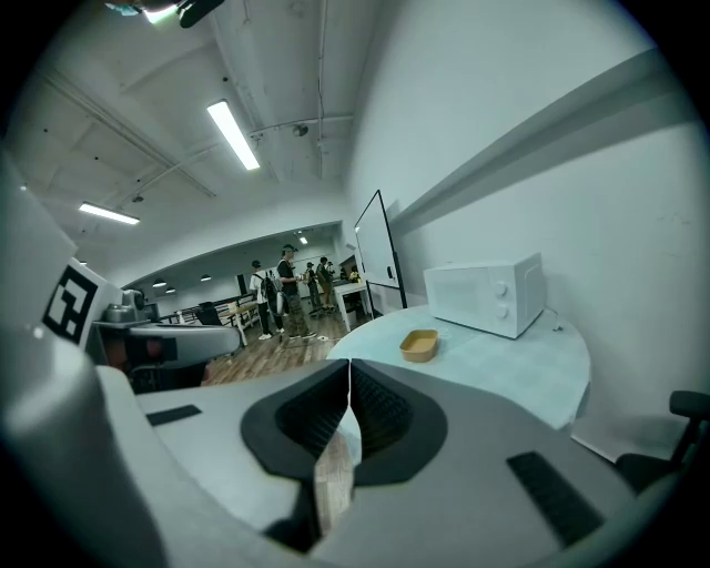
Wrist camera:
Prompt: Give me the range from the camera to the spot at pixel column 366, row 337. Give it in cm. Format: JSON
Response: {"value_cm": 80.1}

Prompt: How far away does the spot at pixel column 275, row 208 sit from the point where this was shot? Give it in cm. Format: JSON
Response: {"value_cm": 307.0}

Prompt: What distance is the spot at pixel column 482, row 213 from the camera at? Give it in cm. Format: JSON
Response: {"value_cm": 77.6}

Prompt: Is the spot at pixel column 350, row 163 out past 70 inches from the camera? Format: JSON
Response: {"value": true}

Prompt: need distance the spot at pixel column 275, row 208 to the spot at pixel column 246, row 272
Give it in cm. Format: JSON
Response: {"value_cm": 311.9}

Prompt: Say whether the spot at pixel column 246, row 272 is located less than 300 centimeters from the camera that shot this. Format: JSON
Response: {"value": false}

